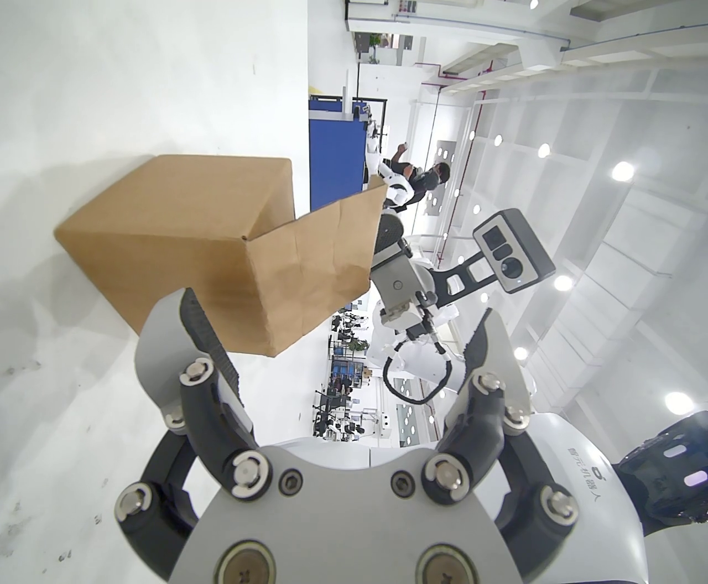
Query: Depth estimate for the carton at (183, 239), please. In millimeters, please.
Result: 96mm
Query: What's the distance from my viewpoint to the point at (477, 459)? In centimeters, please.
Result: 6.2cm
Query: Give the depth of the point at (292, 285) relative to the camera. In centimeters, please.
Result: 12.8cm
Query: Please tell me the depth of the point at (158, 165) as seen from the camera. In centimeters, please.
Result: 13.8cm
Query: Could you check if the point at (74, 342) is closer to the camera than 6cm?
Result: no
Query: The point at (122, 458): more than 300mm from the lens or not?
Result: no
